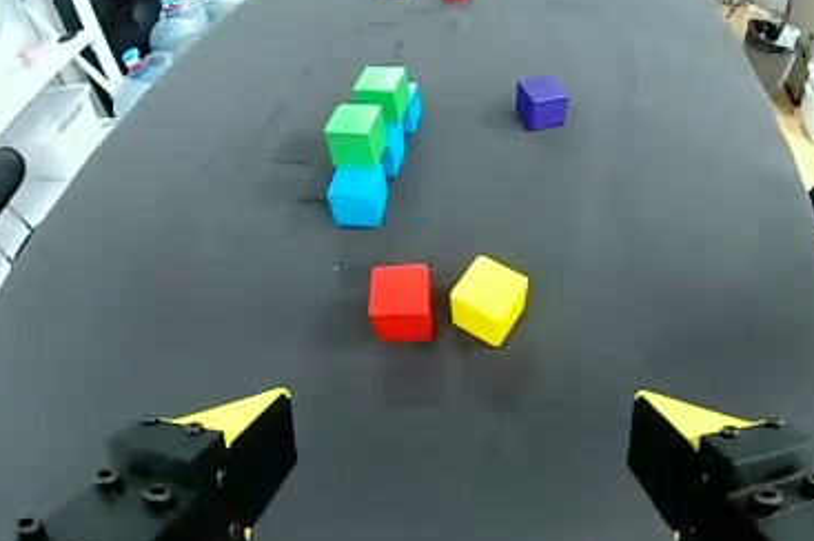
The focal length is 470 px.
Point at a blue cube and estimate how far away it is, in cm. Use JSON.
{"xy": [358, 196], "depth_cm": 28.1}
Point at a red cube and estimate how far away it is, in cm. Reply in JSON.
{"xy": [402, 311], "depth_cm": 22.8}
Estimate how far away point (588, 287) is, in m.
0.266
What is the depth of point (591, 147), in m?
0.344
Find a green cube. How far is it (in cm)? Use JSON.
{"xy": [358, 123], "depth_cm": 27.7}
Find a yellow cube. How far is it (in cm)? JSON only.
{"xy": [486, 300], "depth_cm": 22.9}
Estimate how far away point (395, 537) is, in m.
0.182
